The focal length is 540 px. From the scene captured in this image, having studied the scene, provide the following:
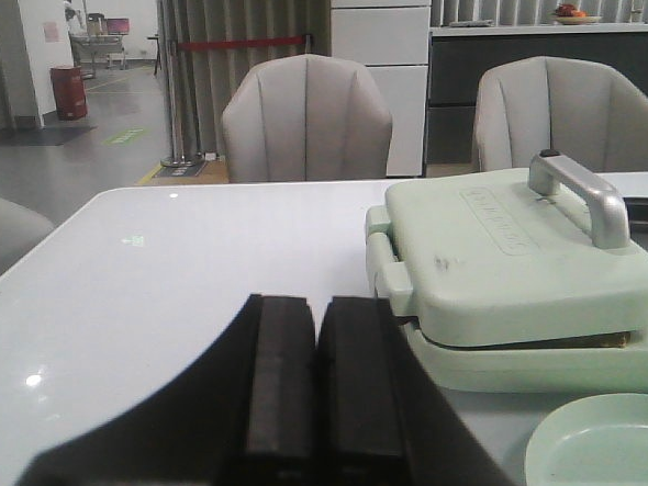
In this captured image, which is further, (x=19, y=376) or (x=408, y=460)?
(x=19, y=376)

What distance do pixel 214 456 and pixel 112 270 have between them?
602 millimetres

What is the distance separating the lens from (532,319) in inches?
13.84

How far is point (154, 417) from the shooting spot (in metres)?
0.071

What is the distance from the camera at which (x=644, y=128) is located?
1275 millimetres

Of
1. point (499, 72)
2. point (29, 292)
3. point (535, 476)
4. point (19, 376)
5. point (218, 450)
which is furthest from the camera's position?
point (499, 72)

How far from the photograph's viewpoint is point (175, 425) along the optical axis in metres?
0.070

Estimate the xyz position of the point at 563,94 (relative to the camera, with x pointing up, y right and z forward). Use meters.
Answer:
(0.373, 0.603, 1.350)

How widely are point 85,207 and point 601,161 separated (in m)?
1.188

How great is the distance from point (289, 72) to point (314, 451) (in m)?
1.579

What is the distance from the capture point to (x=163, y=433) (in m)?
0.067

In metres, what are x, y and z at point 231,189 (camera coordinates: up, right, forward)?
(0.090, -0.154, 0.890)

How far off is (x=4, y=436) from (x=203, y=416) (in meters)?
0.388

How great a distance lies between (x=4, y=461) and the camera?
1.185 feet

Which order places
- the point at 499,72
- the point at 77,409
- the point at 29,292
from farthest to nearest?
1. the point at 499,72
2. the point at 29,292
3. the point at 77,409

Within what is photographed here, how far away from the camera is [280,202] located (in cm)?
82.9

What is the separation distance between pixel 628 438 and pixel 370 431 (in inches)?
14.08

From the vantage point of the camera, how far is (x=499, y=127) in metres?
1.296

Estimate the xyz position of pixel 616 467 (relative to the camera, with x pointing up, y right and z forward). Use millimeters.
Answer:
(-137, 178, 340)

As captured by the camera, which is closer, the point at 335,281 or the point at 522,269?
the point at 522,269

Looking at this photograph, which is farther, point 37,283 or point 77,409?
point 37,283

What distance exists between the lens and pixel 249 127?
151.8 cm

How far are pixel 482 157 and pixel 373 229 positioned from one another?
32.94 inches
